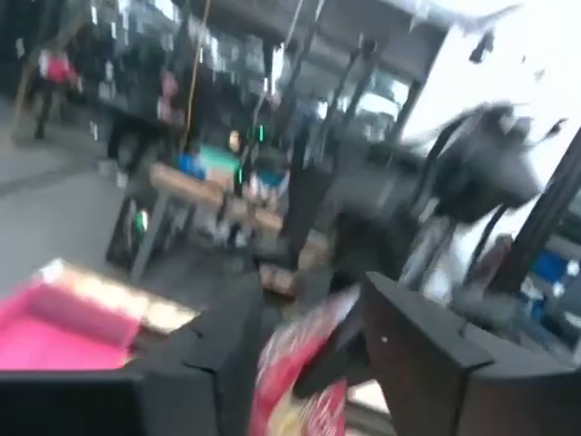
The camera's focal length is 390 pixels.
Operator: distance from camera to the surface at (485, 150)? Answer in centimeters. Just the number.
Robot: 26.0
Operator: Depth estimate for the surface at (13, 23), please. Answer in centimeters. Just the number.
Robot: 419.1
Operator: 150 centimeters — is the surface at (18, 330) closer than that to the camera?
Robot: yes
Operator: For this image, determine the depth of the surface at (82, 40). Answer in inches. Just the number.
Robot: 163.0
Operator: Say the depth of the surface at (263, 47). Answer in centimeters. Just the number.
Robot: 417.3
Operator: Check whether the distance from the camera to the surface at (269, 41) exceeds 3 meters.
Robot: yes
